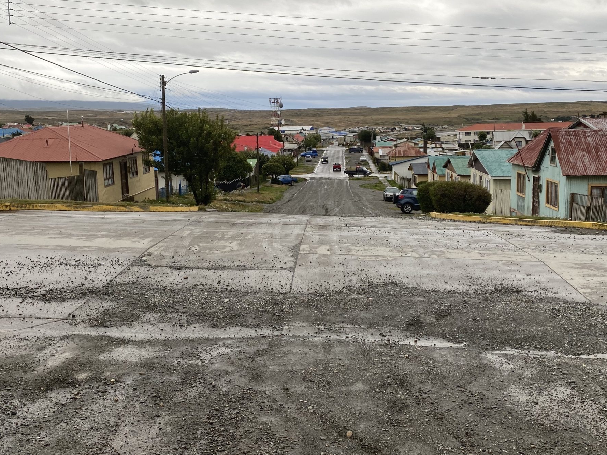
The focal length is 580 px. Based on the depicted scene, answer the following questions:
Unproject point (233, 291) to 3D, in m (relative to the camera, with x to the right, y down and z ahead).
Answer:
(-1.20, 1.10, 10.10)

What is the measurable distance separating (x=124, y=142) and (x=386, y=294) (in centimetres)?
2771

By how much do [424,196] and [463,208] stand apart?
19.4ft

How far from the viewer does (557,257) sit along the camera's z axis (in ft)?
40.9

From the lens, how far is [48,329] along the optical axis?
838 cm

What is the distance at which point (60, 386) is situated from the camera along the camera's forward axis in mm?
6623

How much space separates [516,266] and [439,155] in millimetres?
47940

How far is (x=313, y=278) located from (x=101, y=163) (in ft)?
64.5

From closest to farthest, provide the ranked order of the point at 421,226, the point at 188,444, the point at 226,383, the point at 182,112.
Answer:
the point at 188,444
the point at 226,383
the point at 421,226
the point at 182,112

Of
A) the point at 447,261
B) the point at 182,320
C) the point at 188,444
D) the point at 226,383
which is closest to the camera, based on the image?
the point at 188,444

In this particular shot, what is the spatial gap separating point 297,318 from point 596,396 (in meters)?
4.23

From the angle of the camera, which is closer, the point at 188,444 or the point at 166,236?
the point at 188,444

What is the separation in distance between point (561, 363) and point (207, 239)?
8916mm

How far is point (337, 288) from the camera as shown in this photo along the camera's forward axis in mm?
10244

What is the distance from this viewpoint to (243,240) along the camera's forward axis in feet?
45.9

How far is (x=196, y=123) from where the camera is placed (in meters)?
31.8

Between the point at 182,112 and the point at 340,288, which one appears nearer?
the point at 340,288

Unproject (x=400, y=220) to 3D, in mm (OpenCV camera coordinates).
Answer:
(3273, -227, 19378)

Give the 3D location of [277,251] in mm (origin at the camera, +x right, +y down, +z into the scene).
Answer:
(-556, 531, 12915)

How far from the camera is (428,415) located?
231 inches

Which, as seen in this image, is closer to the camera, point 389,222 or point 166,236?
point 166,236

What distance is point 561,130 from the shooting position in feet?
78.3

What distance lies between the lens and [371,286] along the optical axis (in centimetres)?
1038
